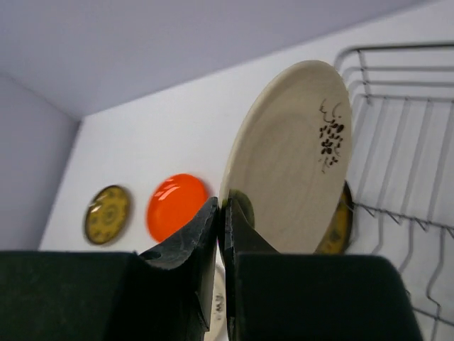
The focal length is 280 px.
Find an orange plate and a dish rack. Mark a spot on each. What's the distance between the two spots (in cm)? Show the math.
Orange plate: pixel (179, 198), depth ≈ 59.3 cm
Dish rack: pixel (399, 84), depth ≈ 47.0 cm
Gap in the image plane ≈ 45.0 cm
Depth gap = 59.3 − 47.0 = 12.3 cm
Total distance = √(gap in the image plane² + depth gap²) = √(45.0² + 12.3²) = 46.7 cm
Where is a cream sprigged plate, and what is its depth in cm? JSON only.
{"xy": [286, 170], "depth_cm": 18.1}
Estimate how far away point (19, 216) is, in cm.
78.1
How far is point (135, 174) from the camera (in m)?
0.701
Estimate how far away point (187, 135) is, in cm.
67.0
